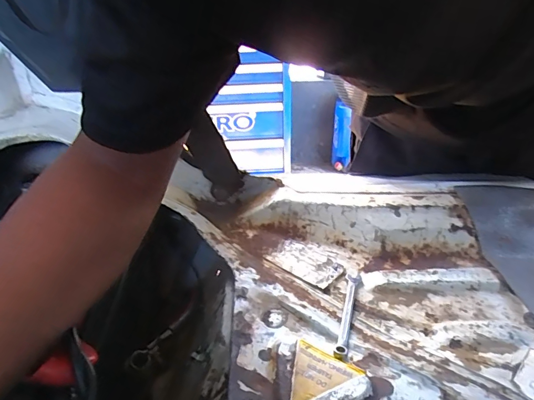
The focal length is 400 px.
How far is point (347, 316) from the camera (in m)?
0.409
